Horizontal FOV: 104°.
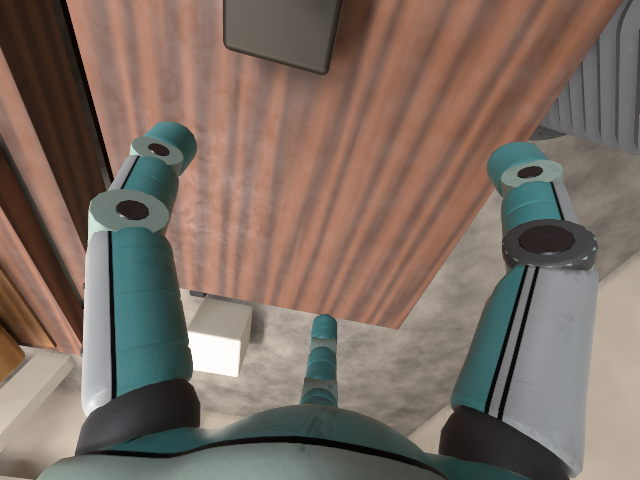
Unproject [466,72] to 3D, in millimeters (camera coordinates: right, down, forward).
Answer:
(209, -239, 359)

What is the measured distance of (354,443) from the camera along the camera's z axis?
0.085 ft

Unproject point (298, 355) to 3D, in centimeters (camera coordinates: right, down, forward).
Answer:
(-20.1, 108.0, 235.7)

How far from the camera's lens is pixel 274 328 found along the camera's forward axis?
2.13 metres

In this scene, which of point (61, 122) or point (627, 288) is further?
point (627, 288)

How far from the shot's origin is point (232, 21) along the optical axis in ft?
0.93

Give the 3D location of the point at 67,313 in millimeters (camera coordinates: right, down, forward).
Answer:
(-872, 254, 870)

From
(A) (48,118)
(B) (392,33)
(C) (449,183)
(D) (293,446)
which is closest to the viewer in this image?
(D) (293,446)

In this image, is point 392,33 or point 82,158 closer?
point 392,33

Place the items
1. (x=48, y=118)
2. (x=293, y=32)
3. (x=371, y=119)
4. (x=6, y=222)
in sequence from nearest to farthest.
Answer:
(x=293, y=32), (x=371, y=119), (x=48, y=118), (x=6, y=222)

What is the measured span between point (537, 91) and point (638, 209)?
1.69 metres

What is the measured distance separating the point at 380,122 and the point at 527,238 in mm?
389

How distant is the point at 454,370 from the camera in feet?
7.74

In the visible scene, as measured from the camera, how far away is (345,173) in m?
0.46

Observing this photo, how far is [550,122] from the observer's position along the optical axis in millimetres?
800

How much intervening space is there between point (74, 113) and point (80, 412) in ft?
12.96

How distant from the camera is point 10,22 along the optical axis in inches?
18.93

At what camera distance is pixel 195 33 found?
0.35 m

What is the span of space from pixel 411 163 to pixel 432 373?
102.07 inches

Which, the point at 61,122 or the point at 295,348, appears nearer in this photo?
the point at 61,122

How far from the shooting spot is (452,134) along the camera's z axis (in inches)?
16.05

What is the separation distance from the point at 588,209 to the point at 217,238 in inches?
73.47

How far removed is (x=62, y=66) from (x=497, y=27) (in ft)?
2.90
